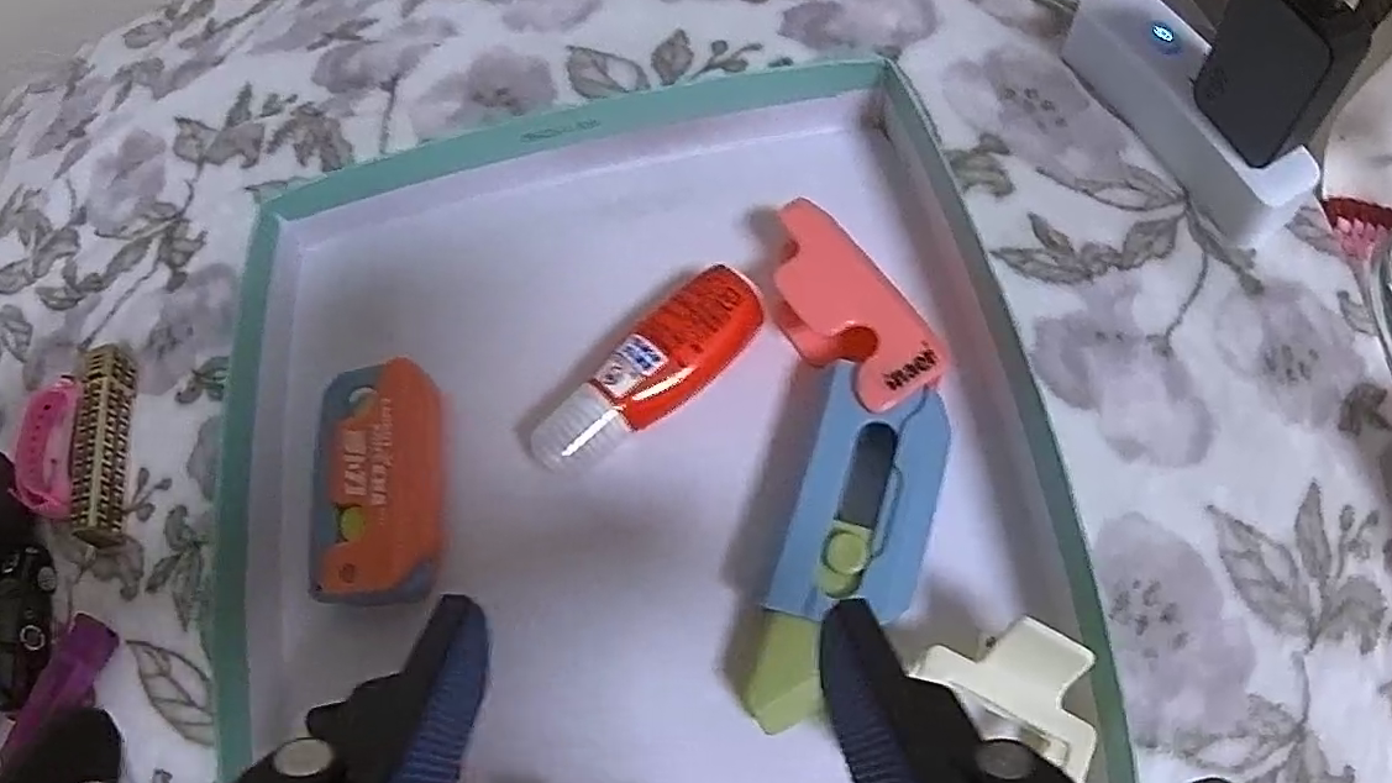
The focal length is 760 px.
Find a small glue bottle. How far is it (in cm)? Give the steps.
Position in the image: (697, 330)
Edges: (547, 467), (748, 283)
Size in pixels = sqrt((748 - 547)**2 + (467 - 283)**2) = 273 px
Actual size ~ 7.6 cm
Distance from the camera = focal length * actual size / size in pixels = 760 * 7.6 / 273 = 21.2 cm
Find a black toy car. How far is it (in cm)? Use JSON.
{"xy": [11, 620], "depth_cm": 20.8}
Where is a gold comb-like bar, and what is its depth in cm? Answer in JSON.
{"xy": [100, 447], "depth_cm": 23.5}
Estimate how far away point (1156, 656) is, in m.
0.172
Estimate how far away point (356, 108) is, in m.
0.301
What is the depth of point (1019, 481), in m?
0.191
